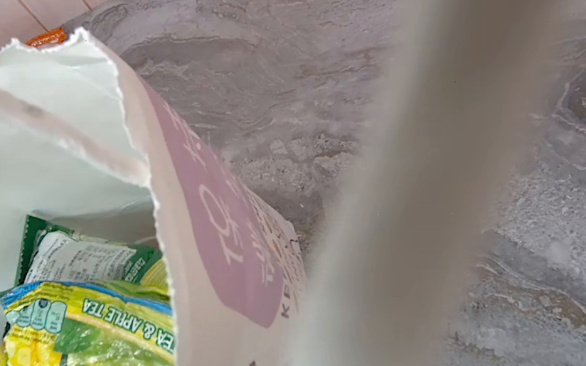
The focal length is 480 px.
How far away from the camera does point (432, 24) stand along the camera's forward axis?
418 millimetres

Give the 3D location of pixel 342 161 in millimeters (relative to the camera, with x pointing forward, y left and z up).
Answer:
(395, -34, 16)

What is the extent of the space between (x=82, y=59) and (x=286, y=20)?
0.362 metres

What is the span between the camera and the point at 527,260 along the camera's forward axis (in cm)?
33.7

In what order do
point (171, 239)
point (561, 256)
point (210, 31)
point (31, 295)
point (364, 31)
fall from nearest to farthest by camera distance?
point (171, 239) → point (31, 295) → point (561, 256) → point (364, 31) → point (210, 31)

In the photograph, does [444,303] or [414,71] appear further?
[414,71]

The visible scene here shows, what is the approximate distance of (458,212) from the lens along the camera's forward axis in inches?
14.70

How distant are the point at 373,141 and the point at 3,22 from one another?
1.621 feet

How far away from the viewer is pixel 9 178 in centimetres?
21.1

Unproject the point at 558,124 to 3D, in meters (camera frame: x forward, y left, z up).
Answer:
(0.364, -0.169, 0.037)

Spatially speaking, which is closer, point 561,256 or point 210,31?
point 561,256

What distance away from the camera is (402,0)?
43.7 cm

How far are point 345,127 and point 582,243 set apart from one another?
0.545 feet

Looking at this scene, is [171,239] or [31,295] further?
[31,295]

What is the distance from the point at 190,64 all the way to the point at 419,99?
224 mm

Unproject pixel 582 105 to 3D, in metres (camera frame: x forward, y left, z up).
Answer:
(0.365, -0.184, 0.049)

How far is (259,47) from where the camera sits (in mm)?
464

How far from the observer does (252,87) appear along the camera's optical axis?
449 millimetres

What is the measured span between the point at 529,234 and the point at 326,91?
0.177 m

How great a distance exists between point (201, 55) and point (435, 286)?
29.7 centimetres

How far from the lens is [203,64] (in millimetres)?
477

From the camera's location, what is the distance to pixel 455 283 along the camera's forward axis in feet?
1.128

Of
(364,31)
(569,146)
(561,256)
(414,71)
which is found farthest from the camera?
(364,31)
